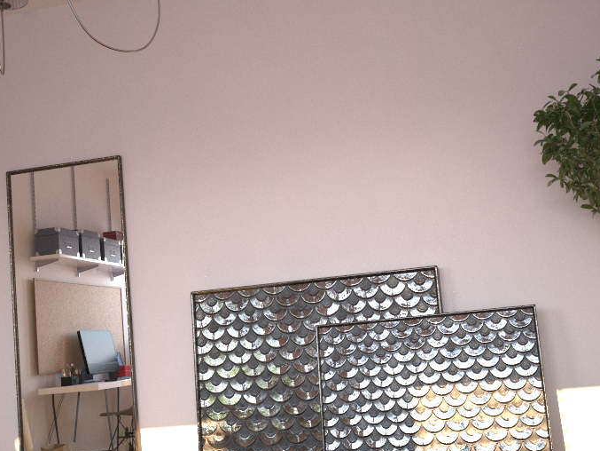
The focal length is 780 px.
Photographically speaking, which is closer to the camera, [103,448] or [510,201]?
[510,201]

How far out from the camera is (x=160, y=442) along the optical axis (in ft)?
13.2

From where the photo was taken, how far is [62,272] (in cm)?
427

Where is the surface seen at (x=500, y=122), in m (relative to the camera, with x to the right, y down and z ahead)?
(0.97, -0.50, 3.78)

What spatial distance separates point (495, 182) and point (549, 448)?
125 centimetres

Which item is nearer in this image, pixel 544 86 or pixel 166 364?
pixel 544 86

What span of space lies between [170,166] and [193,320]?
0.84 m

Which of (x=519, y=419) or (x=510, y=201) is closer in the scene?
(x=519, y=419)

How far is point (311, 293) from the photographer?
3.84 meters

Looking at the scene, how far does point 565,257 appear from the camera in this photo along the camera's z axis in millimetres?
3635

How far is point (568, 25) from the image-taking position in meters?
3.75

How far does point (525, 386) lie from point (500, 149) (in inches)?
44.6

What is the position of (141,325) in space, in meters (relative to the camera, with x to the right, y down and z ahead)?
(-0.83, 0.52, 4.14)

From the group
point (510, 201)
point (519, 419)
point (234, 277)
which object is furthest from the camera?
point (234, 277)

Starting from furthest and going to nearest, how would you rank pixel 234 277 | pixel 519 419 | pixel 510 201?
pixel 234 277, pixel 510 201, pixel 519 419

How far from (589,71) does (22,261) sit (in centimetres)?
310

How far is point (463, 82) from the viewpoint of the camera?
385 centimetres

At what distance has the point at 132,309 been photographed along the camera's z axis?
416cm

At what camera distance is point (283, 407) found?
12.4ft

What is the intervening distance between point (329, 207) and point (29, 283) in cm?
170

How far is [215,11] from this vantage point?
4.23 meters

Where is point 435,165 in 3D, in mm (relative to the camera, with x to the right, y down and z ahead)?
(666, -293, 3838)

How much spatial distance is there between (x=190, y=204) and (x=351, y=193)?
0.85 metres
